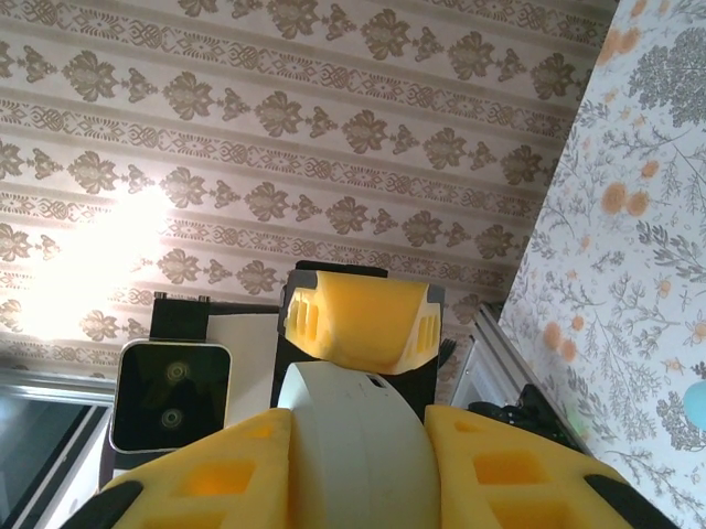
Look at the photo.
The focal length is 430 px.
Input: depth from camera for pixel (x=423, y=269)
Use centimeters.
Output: About 79.1 centimeters.
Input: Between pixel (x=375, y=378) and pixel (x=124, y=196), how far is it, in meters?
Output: About 0.719 meters.
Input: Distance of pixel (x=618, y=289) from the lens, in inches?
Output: About 19.6 inches.
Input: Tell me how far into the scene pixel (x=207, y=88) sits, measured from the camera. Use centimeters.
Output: About 63.8 centimeters.
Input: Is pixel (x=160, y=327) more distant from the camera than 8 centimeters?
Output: Yes.
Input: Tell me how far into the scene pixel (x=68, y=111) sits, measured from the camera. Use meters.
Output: About 0.633 meters.
